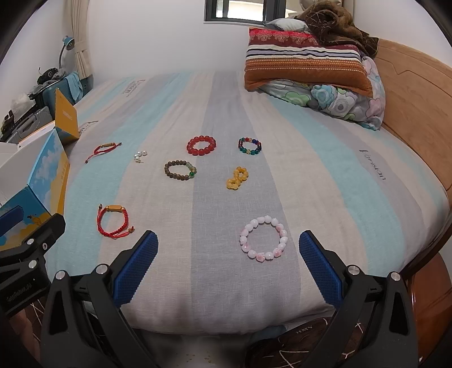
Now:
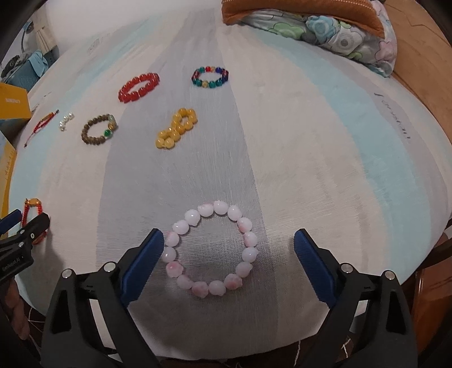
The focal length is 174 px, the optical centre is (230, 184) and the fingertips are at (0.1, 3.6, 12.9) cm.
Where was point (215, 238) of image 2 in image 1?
[265, 234]
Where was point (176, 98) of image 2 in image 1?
[231, 159]
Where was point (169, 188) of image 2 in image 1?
[239, 209]
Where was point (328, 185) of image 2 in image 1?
[321, 211]
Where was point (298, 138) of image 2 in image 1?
[304, 187]
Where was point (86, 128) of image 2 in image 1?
[167, 167]
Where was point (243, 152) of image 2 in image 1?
[275, 193]
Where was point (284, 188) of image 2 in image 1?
[297, 212]
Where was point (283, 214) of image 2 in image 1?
[297, 224]
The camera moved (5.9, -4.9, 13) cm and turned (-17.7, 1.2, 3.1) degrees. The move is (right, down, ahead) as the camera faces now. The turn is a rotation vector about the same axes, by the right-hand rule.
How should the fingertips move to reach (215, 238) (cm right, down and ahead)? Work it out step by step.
Same point in image 1: (265, 234)
Lens distortion: small
Without the rotation = (265, 234) rotated by (17.7, -1.2, -3.1) degrees = (261, 177)
Disparity in y = 177 − 238 = -61 px
Pixels from centre = 177 − 184 = -7 px
Depth = (focal length × move down − pixels from centre × move ahead) ÷ disparity = (174 × (-4.9) − (-7) × 13) ÷ (-61) = (-852.6 − (-91)) ÷ (-61) = -761.6 ÷ (-61) = 12.5 cm
Right of the camera ≈ -1.2 cm
Down from the camera ≈ 4.0 cm
Offset = (right, down, depth) − fingertips = (-1.2, 4.0, 12.5) − (0.1, 3.6, 12.9) = (-1.3, 0.4, -0.4) cm
Is that point where the fingertips would close? yes
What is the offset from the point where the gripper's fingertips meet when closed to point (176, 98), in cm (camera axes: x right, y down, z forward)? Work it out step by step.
Same point in image 1: (231, 159)
Lens distortion: too large to triangulate
Estimated depth ≈ 20.0 cm
Right of the camera ≈ -7.2 cm
Down from the camera ≈ -11.2 cm
Offset = (right, down, depth) − fingertips = (-7.2, -11.2, 20.0) − (0.1, 3.6, 12.9) = (-7.3, -14.8, 7.1) cm
Is that point where the fingertips would close? no
